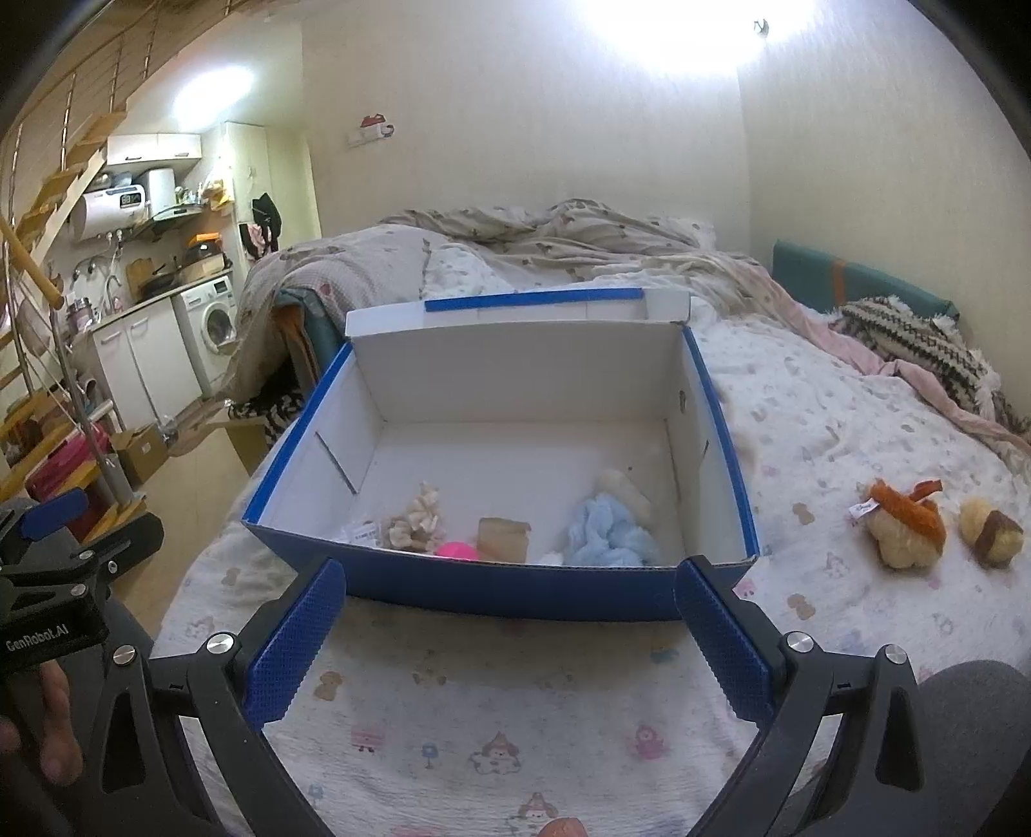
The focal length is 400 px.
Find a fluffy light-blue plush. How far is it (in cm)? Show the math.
Pixel: (603, 533)
Opposite edges: (568, 529), (645, 530)
Apparent span = sqrt((645 - 568)^2 + (530 - 529)^2) = 77 px
Real span ≈ 6.1 cm
Depth = focal length * real span / apparent span = 400 * 6.1 / 77 = 31.7 cm
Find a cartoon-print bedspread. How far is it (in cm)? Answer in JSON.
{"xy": [424, 725], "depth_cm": 21.0}
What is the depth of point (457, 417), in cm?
44.5
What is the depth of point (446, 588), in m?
0.244
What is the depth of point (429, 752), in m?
0.192
